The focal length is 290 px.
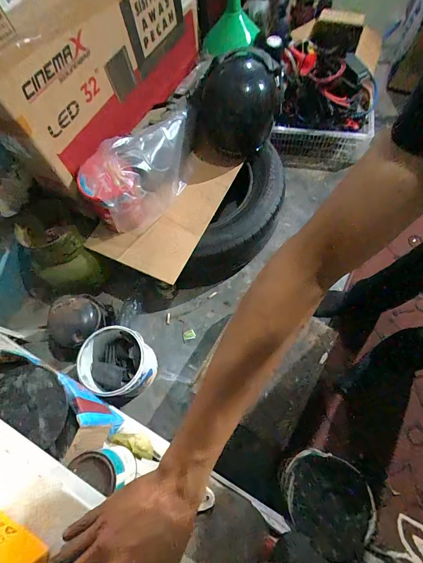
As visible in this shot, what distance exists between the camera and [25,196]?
0.84 metres

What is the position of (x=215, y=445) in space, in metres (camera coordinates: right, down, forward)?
(0.004, 0.151, 0.270)

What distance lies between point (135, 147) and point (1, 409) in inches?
27.10

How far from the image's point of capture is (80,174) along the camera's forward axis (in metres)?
0.73

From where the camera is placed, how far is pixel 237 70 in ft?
3.29

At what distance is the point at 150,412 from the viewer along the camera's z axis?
37.31 inches

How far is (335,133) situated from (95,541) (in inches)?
54.25

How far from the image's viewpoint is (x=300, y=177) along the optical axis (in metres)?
1.25

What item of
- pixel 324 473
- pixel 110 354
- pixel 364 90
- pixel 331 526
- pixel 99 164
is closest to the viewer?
pixel 331 526

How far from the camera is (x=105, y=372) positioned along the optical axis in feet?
2.83

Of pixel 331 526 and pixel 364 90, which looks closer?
pixel 331 526

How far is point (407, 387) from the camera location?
925 mm

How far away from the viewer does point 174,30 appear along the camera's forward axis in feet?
3.80

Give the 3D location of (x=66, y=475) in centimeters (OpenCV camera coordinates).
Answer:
(-16.9, 22.7, 34.4)

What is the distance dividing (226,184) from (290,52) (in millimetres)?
629

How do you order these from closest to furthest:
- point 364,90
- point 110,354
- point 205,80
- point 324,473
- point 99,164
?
point 324,473
point 99,164
point 110,354
point 205,80
point 364,90

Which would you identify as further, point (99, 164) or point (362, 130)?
point (362, 130)

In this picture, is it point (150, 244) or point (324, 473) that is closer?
point (324, 473)

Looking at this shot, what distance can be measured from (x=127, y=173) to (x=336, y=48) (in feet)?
3.46

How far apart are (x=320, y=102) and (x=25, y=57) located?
1082mm

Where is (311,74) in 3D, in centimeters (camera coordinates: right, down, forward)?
(39.2, -81.6, 116.1)

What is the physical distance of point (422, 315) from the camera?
97.4 centimetres

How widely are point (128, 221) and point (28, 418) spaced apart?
543 mm
